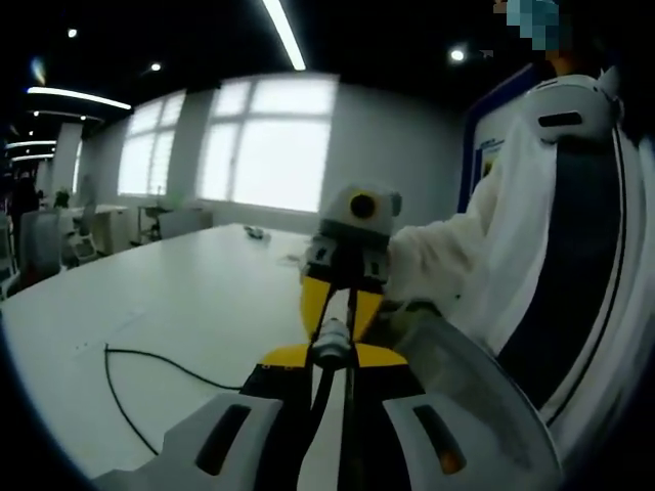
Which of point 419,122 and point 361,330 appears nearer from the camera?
point 361,330

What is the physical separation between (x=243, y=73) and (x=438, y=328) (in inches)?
132.27

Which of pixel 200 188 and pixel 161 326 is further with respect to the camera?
pixel 200 188

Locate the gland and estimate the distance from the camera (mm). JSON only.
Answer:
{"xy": [330, 343], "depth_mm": 103}

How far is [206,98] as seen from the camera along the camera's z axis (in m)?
2.194

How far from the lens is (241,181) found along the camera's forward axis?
8.078ft

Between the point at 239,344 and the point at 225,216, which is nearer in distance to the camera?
the point at 239,344

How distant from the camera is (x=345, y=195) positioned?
216 mm

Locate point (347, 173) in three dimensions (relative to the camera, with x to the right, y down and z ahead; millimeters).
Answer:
(190, -838, 2363)

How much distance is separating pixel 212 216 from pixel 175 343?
101.78 inches

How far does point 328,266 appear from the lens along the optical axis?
7.38 inches

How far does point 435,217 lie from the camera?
237.9 centimetres

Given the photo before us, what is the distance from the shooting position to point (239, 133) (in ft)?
7.578

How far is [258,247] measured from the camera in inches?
53.23

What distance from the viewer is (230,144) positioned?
2.357 meters

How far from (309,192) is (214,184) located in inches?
51.20

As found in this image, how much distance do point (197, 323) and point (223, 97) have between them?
10.038 ft

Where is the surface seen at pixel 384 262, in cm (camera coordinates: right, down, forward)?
(5.3, 1.5, 21.1)
